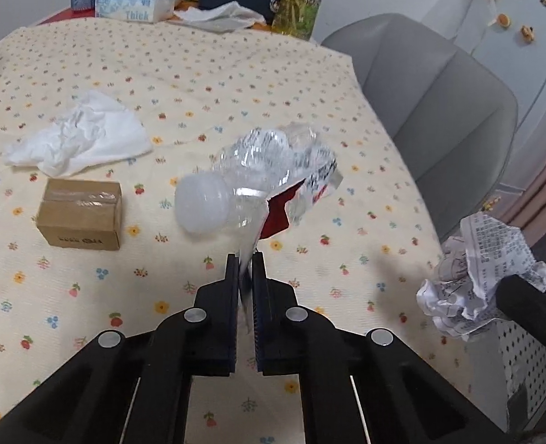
The vector from the white tissue near (81, 138) to the flowered tablecloth near (63, 309) has a length of five inches.
Measured from the camera, the white tissue near (81, 138) is six inches away.
Between the crushed plastic bottle near (265, 174) and the point at (325, 81), the one closer to the camera is the crushed plastic bottle near (265, 174).
In the real scene, the point at (325, 81) and the crushed plastic bottle near (265, 174) are separated by twelve inches, point to point.
